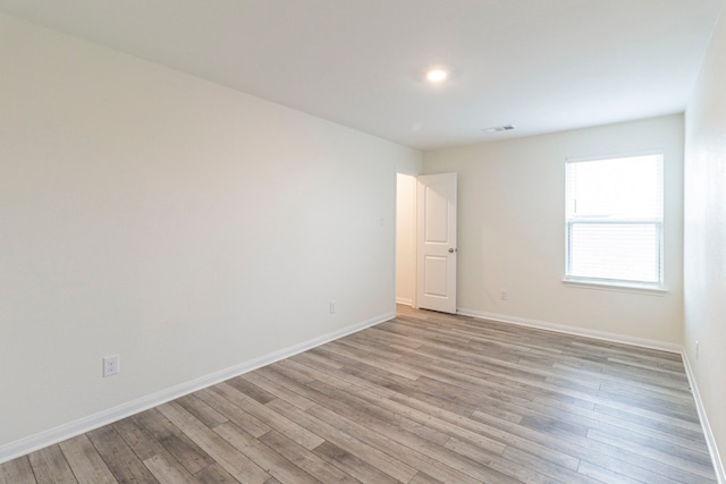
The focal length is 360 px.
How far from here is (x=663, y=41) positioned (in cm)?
222

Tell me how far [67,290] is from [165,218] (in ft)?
2.42

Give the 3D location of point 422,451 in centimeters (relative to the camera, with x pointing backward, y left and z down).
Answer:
(-208, -35, 122)

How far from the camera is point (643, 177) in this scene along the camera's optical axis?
388cm

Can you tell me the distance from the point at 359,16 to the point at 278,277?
234 centimetres

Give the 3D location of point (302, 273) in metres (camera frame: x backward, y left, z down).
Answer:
(-3.73, 0.63, 0.33)

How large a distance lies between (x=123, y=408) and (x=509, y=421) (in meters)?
2.62

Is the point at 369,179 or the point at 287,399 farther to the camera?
the point at 369,179

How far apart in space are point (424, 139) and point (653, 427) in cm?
374

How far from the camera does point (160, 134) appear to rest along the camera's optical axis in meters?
2.60

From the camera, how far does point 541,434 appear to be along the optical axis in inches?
88.2

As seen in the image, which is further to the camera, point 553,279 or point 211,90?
point 553,279

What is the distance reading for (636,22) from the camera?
2020mm

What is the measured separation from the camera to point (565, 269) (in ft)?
14.4

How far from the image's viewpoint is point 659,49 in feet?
7.61

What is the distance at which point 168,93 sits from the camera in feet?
8.68

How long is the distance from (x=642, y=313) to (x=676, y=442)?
212cm

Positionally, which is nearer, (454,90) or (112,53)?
(112,53)

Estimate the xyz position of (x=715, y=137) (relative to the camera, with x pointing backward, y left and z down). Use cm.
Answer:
(-203, -200, -59)

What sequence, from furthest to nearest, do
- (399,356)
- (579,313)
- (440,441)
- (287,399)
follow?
(579,313) → (399,356) → (287,399) → (440,441)

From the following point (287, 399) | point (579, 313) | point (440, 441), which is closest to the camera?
point (440, 441)

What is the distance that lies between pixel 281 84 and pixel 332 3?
3.88 ft

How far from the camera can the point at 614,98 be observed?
125 inches
